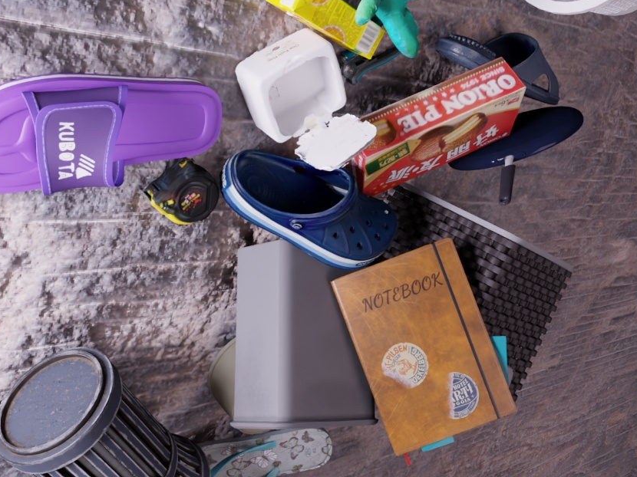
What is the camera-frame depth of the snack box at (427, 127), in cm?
92.5
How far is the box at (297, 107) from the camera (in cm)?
78.9
